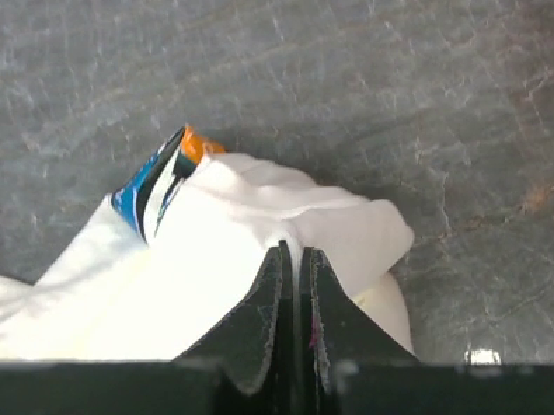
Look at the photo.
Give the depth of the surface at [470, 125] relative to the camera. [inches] 15.1 in from the camera.
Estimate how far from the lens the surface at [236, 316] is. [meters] Approximately 0.097 m.
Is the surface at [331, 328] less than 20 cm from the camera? yes
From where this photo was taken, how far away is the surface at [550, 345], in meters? Around 0.351 m.
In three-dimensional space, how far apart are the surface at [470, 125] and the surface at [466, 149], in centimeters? Roughly 1.8 cm.
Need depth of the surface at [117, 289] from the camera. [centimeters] 40.3 cm.
